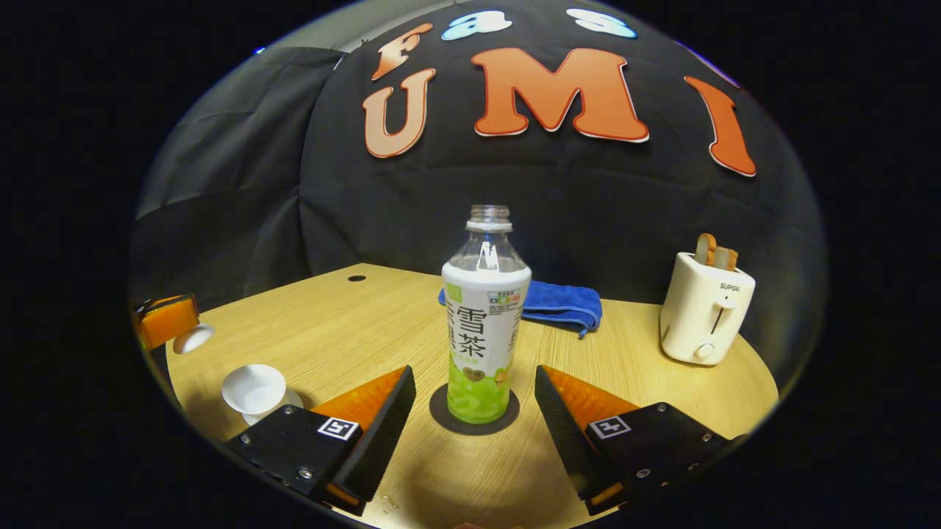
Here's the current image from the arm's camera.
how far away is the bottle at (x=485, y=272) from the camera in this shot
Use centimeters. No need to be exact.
13cm
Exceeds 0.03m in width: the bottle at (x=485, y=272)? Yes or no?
yes
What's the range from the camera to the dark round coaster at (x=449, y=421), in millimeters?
178mm
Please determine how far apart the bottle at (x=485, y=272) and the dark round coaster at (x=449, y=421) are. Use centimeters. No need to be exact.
17cm
